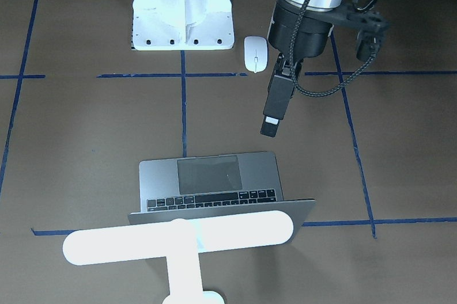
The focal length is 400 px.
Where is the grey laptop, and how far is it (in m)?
(174, 189), 0.860 m
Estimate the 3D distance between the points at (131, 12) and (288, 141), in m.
0.544
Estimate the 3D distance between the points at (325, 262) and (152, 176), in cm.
40.9
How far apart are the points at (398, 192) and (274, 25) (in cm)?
57.1
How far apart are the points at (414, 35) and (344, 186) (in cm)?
51.6
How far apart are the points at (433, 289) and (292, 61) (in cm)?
59.6
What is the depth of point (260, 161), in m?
0.892
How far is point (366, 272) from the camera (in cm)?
81.4
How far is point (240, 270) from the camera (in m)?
0.806
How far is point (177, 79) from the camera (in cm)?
99.3
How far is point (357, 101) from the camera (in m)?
0.994
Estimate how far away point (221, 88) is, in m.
0.988
